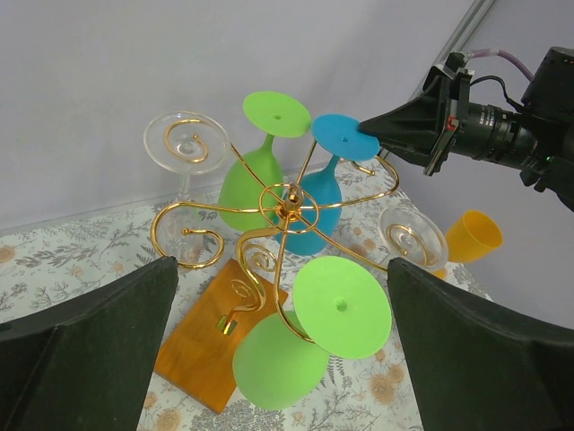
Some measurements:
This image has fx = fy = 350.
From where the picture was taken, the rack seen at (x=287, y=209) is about 12 inches away.
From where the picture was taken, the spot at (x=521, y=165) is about 15 inches away.
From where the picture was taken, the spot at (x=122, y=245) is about 23 inches away.
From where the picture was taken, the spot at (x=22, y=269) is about 20 inches away.
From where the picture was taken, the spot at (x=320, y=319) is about 9 inches away.
